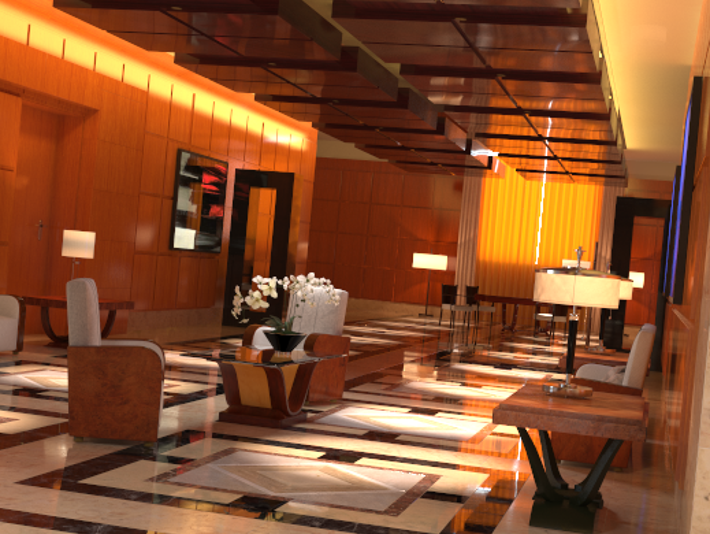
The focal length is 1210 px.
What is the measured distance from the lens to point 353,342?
705 inches

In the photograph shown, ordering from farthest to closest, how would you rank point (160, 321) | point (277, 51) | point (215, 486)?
1. point (160, 321)
2. point (277, 51)
3. point (215, 486)

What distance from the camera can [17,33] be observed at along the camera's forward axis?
12.8 m

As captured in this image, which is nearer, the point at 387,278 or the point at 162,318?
the point at 162,318

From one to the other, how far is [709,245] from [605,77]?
8.13m

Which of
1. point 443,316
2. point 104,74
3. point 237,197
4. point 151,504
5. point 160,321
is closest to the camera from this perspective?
point 151,504

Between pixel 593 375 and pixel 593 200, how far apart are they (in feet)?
66.1

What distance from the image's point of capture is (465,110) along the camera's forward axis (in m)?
16.0

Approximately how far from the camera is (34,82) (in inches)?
509

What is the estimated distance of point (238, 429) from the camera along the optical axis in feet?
27.3

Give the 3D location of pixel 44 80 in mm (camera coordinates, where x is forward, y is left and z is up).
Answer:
(13128, 3366, 2023)

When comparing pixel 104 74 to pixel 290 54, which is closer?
pixel 290 54

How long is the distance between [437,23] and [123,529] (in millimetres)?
6272

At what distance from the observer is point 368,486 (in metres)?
6.64

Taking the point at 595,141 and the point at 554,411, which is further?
the point at 595,141

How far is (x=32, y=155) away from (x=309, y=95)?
364 centimetres

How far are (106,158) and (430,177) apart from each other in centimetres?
1624

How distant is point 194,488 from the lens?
617 centimetres

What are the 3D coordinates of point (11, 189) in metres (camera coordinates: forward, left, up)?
(12.95, 3.67, 0.83)

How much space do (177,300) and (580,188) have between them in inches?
559

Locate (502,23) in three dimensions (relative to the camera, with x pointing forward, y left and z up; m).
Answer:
(10.09, -1.23, 2.02)

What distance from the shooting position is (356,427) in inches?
351

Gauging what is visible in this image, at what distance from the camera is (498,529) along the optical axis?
5845 millimetres
